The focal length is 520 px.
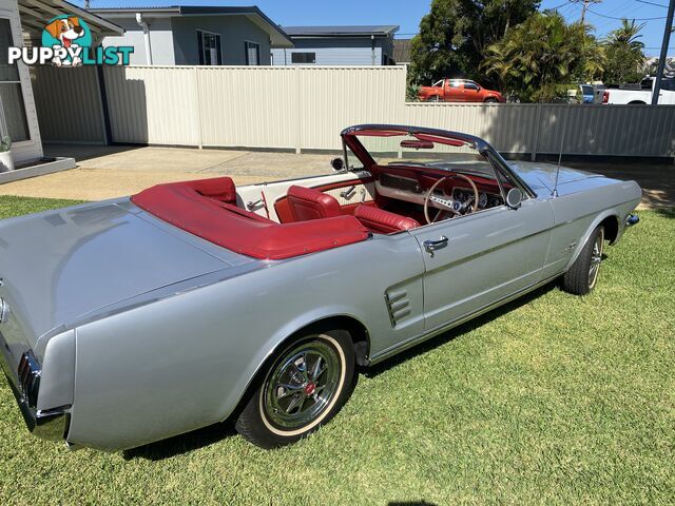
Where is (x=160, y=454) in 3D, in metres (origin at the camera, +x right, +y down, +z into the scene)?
(-0.86, 0.98, 2.50)

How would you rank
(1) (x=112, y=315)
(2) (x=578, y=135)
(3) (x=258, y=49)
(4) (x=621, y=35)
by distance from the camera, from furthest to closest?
(4) (x=621, y=35) > (3) (x=258, y=49) > (2) (x=578, y=135) > (1) (x=112, y=315)

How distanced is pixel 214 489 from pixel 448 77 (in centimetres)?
2986

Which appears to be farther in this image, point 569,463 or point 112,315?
point 569,463

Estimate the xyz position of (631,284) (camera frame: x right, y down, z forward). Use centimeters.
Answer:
(265, 28, 465)

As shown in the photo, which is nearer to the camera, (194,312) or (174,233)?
(194,312)

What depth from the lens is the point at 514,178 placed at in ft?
11.2

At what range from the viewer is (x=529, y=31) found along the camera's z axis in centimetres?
1489

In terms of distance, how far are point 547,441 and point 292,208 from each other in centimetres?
205

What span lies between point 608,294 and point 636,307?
27cm

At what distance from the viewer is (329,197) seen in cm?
307

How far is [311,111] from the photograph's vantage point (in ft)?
43.2

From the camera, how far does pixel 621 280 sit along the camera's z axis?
4.72 metres

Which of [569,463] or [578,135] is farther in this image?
[578,135]

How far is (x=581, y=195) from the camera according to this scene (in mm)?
3934

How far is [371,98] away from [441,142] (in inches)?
393

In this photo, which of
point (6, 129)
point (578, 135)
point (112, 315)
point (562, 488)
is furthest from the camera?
point (578, 135)

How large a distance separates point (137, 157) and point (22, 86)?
2.68 m

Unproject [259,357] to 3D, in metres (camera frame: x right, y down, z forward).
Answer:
(-0.33, 0.44, 2.18)

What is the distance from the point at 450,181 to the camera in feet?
12.6

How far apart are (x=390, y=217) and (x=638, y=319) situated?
91.7 inches

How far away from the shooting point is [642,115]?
12.1 m

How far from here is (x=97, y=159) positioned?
11.9 metres
